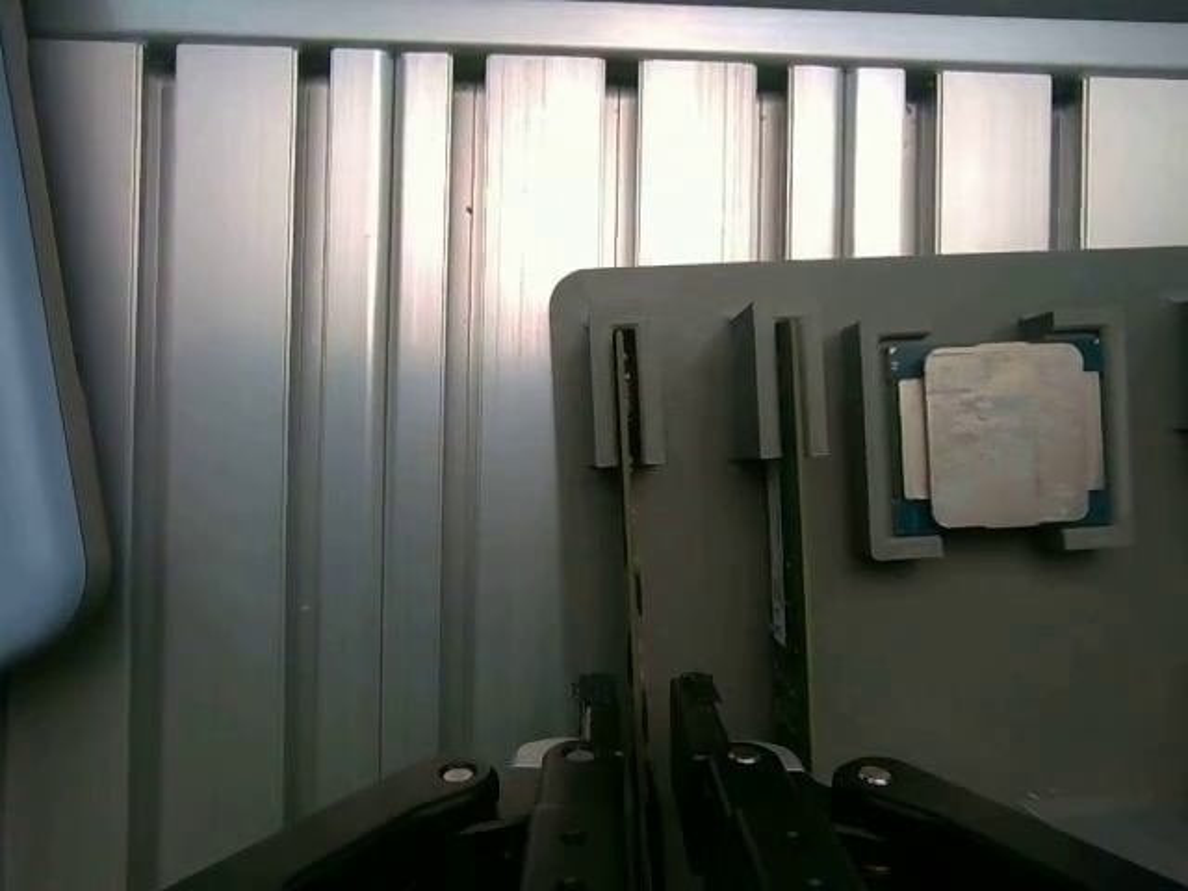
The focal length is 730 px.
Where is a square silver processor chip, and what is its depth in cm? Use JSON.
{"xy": [1012, 437], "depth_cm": 17.1}
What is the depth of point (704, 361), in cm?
18.3
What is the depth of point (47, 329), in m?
0.160
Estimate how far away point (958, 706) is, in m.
0.184
